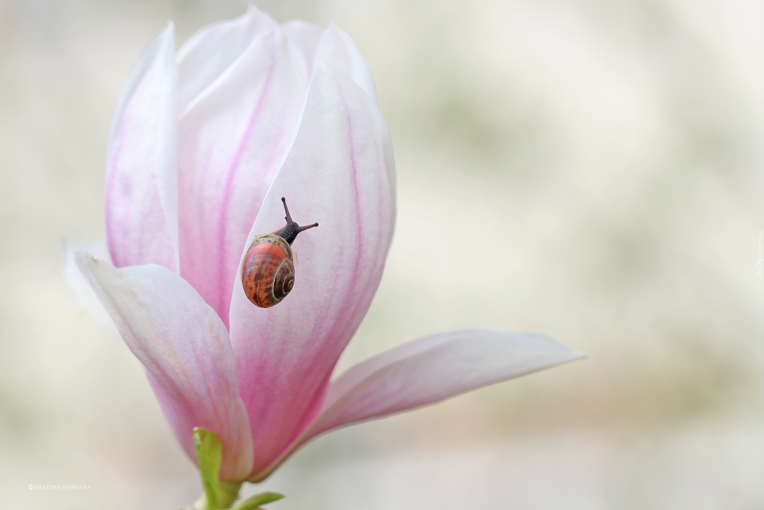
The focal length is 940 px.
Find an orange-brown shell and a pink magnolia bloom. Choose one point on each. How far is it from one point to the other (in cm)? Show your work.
Orange-brown shell: at (267, 271), depth ~ 17.6 cm
Pink magnolia bloom: at (230, 195), depth ~ 19.8 cm
Offset across the image ~ 1.9 cm
Depth offset = 19.8 - 17.6 = 2.2 cm
Total distance = sqrt(offset across the image**2 + depth offset**2) = sqrt(1.9**2 + 2.2**2) = 2.9 cm
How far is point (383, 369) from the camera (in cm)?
21.1
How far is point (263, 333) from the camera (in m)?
0.195
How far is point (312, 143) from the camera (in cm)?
18.4
